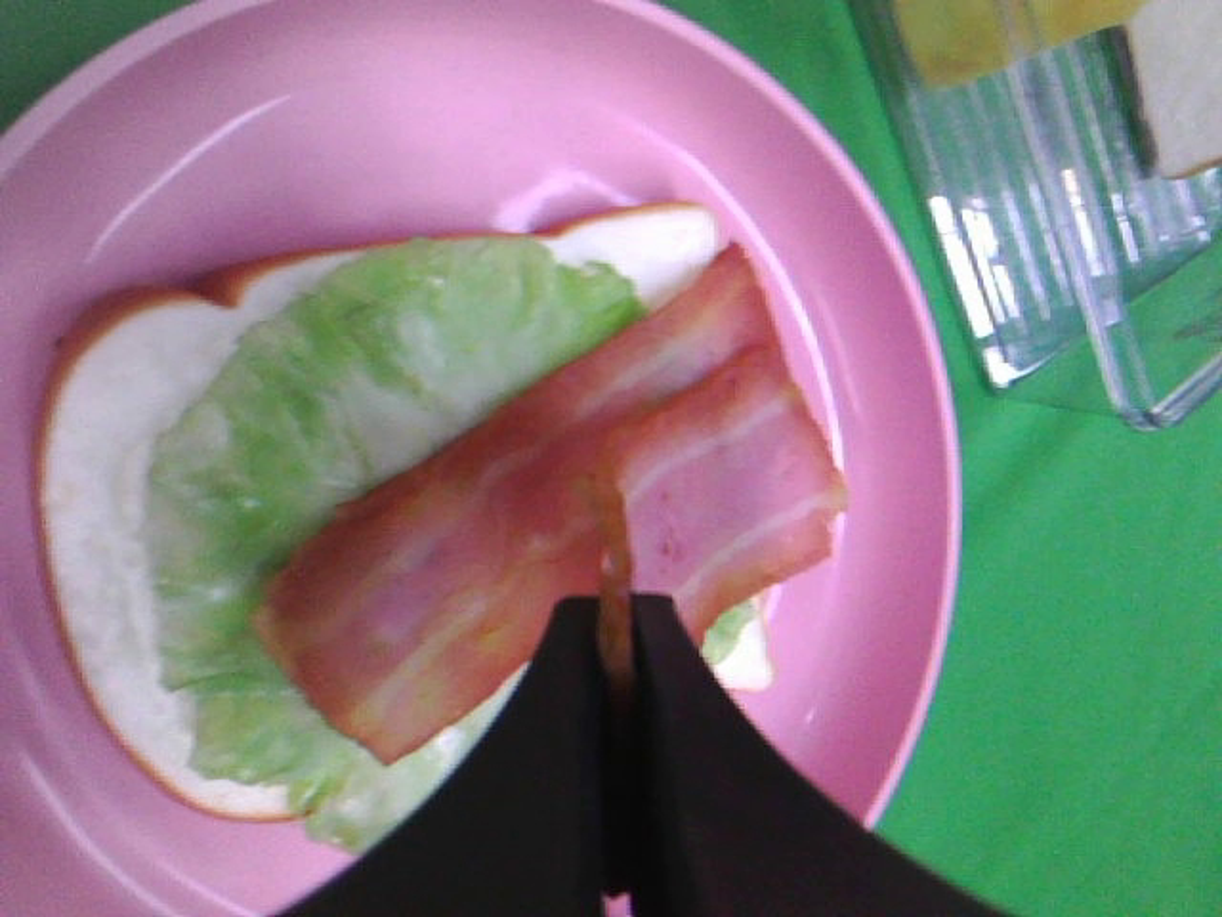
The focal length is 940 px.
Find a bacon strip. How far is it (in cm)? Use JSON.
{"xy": [461, 575], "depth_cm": 15.7}
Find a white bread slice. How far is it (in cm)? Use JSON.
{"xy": [105, 440], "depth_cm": 14.7}
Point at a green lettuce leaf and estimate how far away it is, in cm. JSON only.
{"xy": [346, 409], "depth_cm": 15.5}
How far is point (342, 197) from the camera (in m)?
0.177
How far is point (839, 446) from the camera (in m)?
0.232
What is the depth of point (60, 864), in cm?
14.9
